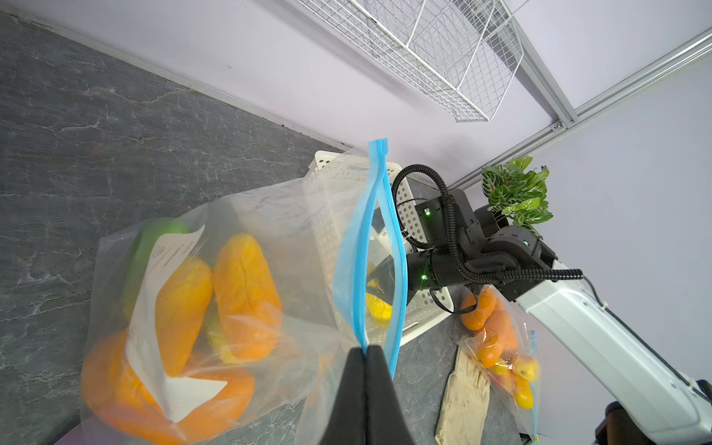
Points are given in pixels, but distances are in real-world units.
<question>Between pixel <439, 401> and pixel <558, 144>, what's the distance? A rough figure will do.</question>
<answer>Roughly 0.74 meters.</answer>
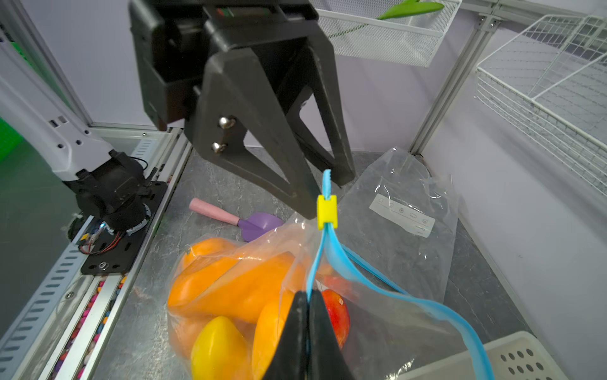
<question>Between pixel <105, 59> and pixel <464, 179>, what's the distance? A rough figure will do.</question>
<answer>Roughly 0.97 meters.</answer>
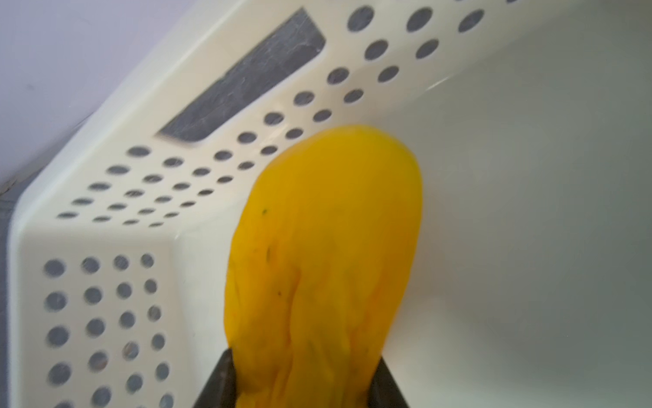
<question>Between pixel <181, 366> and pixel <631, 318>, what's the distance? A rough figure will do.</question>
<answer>Roughly 0.20 meters.</answer>
